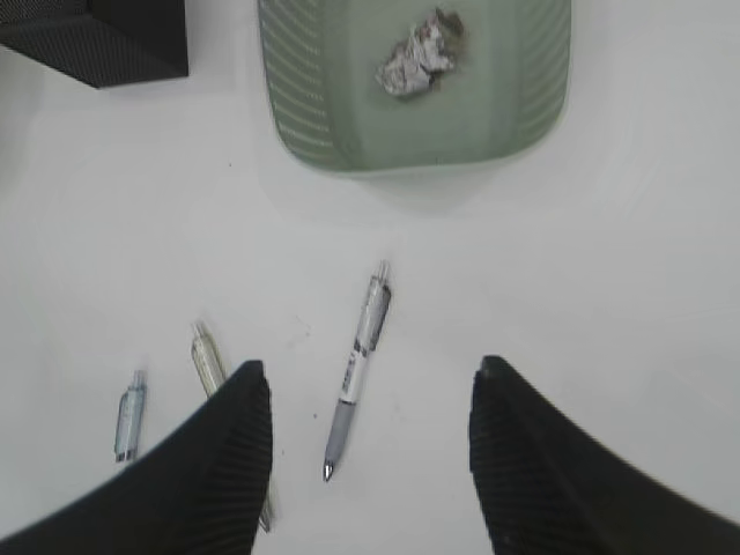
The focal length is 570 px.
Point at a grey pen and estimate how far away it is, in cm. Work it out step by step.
Position in the image: (376, 305)
Edge pixels: (324, 479), (388, 264)
Span in pixels = √((388 − 324)² + (479 − 264)²) = 224 px
True span ≈ 14.7 cm
Depth = focal length × true span / span in pixels = 570 × 14.7 / 224 = 37.4 cm
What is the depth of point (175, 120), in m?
0.396
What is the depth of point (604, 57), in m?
0.353
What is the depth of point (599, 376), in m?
0.353
